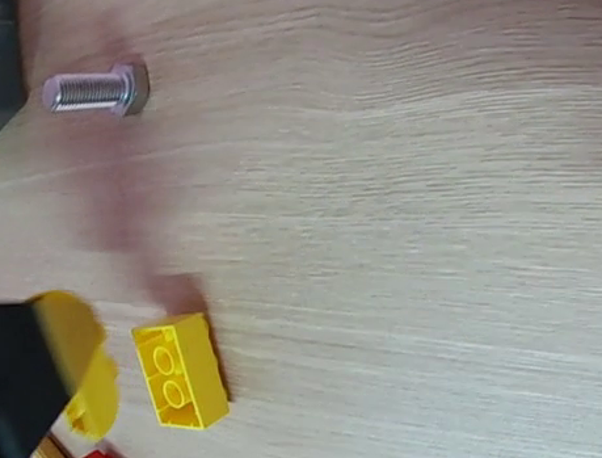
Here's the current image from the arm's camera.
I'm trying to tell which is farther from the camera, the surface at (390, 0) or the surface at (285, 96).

surface at (285, 96)

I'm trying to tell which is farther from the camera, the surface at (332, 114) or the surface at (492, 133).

surface at (332, 114)

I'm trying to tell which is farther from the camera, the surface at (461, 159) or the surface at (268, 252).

surface at (268, 252)

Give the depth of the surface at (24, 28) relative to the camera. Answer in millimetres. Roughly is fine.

309

